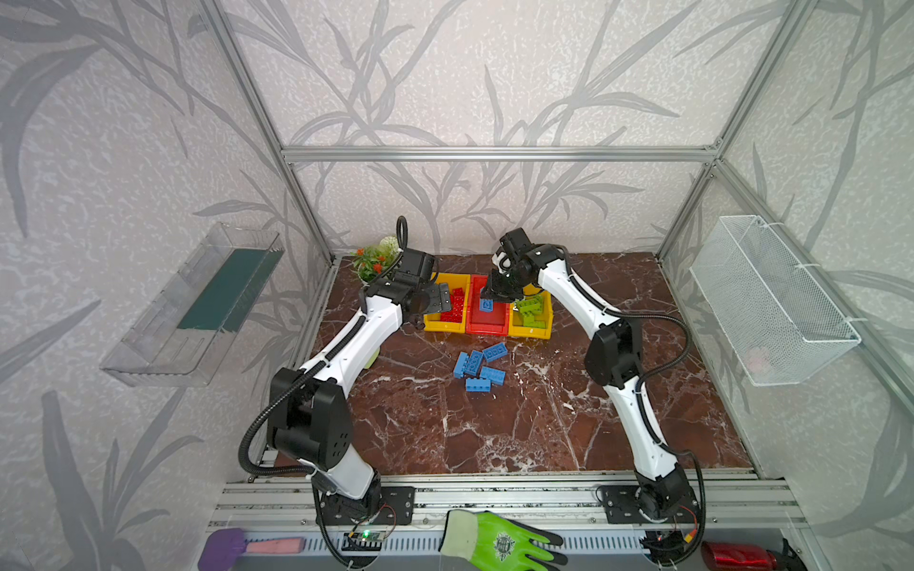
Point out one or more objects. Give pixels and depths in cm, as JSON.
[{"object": "blue lego brick", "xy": [497, 376], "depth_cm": 93.2}, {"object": "blue lego brick", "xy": [493, 353], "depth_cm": 96.6}, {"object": "blue lego brick", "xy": [478, 384], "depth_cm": 90.6}, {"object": "green lego brick", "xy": [531, 321], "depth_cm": 102.8}, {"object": "blue lego brick", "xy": [462, 356], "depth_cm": 95.2}, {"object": "blue lego brick tilted", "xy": [471, 366], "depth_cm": 94.4}]
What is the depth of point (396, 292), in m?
0.61
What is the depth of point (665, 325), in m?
1.05
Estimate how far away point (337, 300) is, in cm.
111.1
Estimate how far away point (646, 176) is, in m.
1.04
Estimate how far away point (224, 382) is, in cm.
78.0
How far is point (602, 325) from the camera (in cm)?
62.0
